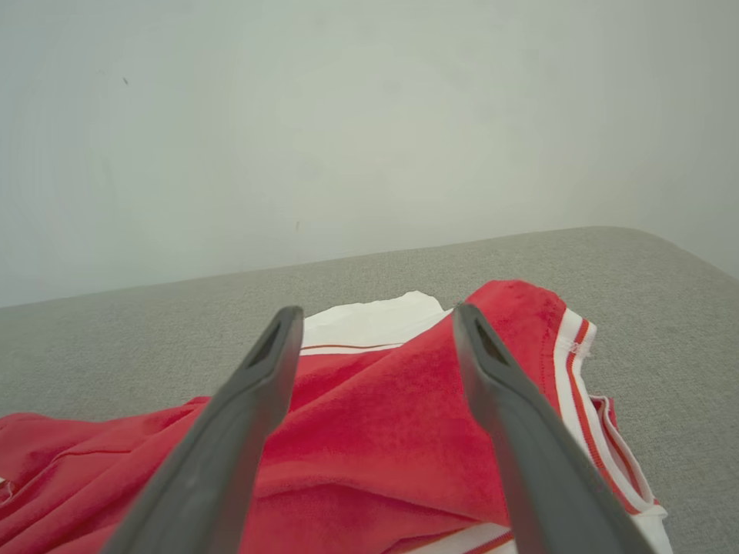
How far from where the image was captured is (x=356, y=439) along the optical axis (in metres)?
0.19

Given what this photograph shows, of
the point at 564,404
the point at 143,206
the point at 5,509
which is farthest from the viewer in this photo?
the point at 143,206

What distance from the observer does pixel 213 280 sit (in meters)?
0.48

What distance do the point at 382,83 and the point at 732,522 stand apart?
584 millimetres

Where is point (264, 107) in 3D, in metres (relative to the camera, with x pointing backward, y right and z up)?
(-0.577, -0.151, 0.246)

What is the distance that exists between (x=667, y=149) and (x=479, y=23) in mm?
354

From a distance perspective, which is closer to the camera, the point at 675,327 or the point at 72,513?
the point at 72,513

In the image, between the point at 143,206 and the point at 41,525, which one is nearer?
the point at 41,525

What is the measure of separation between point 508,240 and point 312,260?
0.34m

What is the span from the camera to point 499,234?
64.0cm

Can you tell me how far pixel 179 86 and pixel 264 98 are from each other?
120mm

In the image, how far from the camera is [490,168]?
1.963 ft

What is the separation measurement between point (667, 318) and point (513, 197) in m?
0.37

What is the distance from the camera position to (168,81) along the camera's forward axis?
1.865 ft

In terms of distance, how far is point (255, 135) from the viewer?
1.941 feet

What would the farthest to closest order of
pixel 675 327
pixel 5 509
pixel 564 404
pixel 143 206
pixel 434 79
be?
1. pixel 143 206
2. pixel 434 79
3. pixel 675 327
4. pixel 5 509
5. pixel 564 404

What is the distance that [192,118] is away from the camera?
0.59m

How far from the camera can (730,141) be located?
1.860 ft

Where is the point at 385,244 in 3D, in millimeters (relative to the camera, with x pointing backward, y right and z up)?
(-653, 28, 56)

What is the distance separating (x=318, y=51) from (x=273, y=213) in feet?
0.80

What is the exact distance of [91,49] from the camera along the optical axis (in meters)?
0.56

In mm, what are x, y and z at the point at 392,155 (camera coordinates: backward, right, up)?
(-596, 36, 187)

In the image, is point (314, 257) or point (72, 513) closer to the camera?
point (72, 513)
